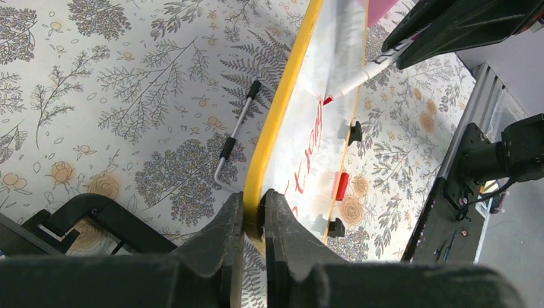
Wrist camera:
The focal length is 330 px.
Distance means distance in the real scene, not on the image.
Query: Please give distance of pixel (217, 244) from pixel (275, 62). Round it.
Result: 41 centimetres
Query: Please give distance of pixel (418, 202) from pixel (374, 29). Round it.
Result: 31 centimetres
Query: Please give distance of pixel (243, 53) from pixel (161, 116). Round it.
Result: 15 centimetres
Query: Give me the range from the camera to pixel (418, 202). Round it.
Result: 52 centimetres
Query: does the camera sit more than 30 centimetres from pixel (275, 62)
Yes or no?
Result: Yes
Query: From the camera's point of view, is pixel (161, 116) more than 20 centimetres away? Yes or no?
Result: Yes
